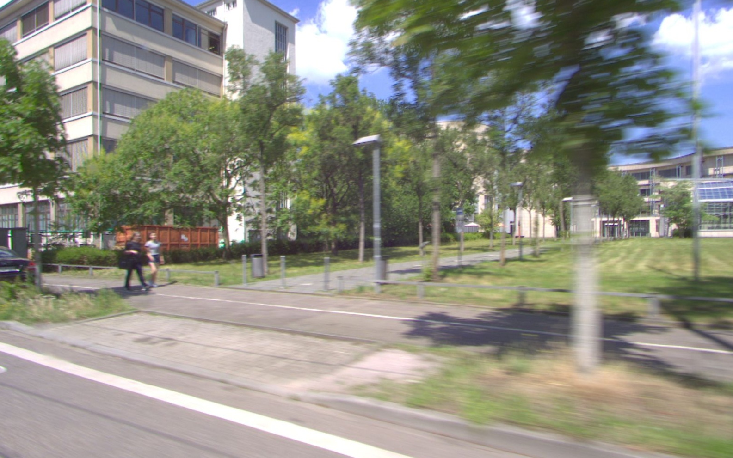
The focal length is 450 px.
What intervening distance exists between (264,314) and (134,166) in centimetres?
1425

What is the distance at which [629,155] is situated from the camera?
14.6 feet

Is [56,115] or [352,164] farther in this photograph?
[352,164]

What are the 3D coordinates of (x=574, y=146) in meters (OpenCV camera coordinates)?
(1.82, -0.69, 3.97)

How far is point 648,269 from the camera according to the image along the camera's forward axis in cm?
1561

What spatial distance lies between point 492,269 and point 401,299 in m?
7.78

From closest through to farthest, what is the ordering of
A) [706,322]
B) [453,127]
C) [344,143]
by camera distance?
[453,127] < [706,322] < [344,143]

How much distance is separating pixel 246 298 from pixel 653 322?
825 centimetres

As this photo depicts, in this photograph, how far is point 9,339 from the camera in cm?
723

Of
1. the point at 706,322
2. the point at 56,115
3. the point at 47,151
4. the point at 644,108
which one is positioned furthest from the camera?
the point at 56,115

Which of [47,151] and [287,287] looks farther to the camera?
[287,287]

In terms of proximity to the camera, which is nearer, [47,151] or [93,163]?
[47,151]

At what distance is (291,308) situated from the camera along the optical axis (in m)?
9.28

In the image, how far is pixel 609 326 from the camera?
722 centimetres

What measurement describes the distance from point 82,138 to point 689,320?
3930cm

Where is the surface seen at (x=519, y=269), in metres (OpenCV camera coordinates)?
(5.41, 1.38, 15.92)

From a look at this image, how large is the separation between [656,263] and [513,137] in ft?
25.5

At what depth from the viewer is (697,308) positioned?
7730mm

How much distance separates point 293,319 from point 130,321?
3.17 metres

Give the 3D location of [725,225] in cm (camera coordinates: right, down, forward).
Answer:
(3770, -31, 4712)

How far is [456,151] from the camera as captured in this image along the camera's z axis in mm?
29648

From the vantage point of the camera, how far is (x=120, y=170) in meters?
19.5

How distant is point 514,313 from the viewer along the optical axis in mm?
8363
